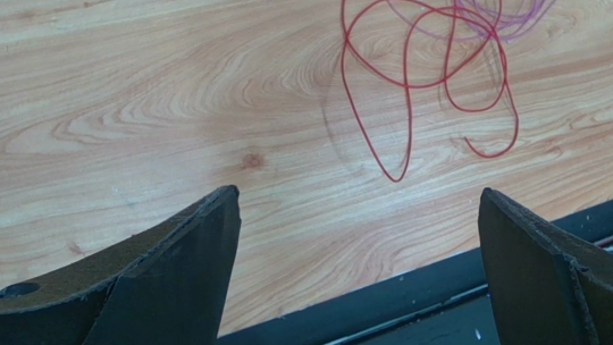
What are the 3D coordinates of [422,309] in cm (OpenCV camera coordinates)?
(9.4, 11.0, 39.4)

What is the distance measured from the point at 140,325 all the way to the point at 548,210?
39.8 centimetres

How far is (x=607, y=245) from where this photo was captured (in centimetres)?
41.5

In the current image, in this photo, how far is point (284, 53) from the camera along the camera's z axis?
372mm

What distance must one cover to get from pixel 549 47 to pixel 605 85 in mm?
67

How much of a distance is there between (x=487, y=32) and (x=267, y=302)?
0.282 metres

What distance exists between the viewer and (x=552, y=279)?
0.089m

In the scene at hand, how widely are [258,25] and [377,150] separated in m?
0.132

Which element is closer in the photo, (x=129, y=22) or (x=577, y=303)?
(x=577, y=303)

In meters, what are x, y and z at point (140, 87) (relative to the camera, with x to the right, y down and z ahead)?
(-0.117, -0.060, 0.358)

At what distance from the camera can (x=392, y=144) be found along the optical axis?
0.385 metres

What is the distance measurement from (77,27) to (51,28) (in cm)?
1.6

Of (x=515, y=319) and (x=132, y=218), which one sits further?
(x=132, y=218)

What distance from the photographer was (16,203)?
13.69 inches

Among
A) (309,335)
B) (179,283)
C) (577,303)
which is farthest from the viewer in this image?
(309,335)

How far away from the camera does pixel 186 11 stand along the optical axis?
0.362 m

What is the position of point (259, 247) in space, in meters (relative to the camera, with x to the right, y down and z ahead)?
(-0.033, 0.055, 0.371)

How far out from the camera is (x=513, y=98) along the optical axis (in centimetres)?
40.1

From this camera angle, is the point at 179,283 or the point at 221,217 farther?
the point at 221,217

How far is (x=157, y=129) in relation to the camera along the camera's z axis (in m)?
0.360

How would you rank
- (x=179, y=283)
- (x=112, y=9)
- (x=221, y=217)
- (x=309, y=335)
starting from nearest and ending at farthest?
(x=179, y=283), (x=221, y=217), (x=112, y=9), (x=309, y=335)

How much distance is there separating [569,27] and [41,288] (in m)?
0.454

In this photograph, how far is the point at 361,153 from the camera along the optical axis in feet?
1.252
